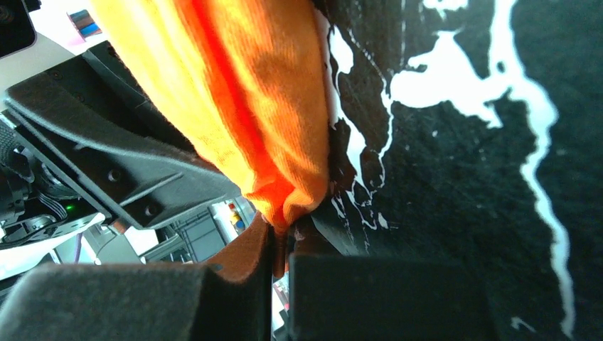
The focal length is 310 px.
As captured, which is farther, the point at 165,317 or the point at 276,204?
the point at 276,204

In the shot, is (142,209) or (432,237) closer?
(432,237)

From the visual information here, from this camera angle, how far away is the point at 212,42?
67 mm

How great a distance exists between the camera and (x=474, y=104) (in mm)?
40

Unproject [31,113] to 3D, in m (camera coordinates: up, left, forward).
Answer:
(0.029, 0.131, 0.147)

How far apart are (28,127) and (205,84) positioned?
0.145 meters

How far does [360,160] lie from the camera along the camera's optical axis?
75 mm

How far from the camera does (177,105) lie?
85mm

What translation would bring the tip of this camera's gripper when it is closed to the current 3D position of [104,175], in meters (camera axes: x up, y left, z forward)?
(0.017, 0.105, 0.025)

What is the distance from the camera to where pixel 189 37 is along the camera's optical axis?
0.214 feet

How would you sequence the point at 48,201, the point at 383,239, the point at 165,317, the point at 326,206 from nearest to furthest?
the point at 165,317 < the point at 383,239 < the point at 326,206 < the point at 48,201

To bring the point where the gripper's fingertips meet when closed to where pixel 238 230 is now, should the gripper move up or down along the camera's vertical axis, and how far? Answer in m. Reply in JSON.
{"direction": "down", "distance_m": 0.146}

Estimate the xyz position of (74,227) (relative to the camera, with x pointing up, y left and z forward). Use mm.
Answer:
(-51, 215, 287)

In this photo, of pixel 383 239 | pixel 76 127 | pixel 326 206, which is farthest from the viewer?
pixel 76 127

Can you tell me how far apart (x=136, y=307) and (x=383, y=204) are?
59 mm

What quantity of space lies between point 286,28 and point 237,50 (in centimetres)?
1.2

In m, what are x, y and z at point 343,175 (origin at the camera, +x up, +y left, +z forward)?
(-0.001, -0.012, 0.089)

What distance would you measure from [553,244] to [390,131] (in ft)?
0.099

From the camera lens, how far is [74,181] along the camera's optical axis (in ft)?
0.582

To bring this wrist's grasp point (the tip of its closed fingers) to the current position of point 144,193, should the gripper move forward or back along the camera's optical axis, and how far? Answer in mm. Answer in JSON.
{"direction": "forward", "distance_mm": 28}

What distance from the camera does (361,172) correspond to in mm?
78

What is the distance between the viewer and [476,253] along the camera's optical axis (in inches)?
2.09

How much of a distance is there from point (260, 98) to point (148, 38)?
30mm

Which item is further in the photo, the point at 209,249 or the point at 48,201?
the point at 209,249

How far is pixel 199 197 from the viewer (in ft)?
0.565

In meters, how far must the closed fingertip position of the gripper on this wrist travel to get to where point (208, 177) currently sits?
0.044

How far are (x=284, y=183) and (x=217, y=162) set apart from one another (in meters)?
0.022
